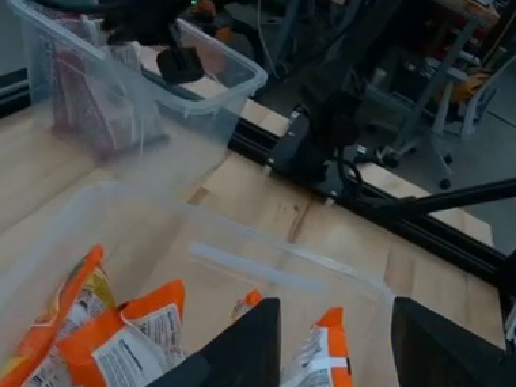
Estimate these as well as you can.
Question: How far must the arm move sideways so the gripper is aligned with the orange packets at x=124, y=357?
a: right: 12 cm b: left: 12 cm
Answer: b: left: 12 cm

Question: Would the gripper still be short of the orange packets at x=124, y=357 after advancing 10 cm in the direction it points?
a: Yes b: No
Answer: a: Yes

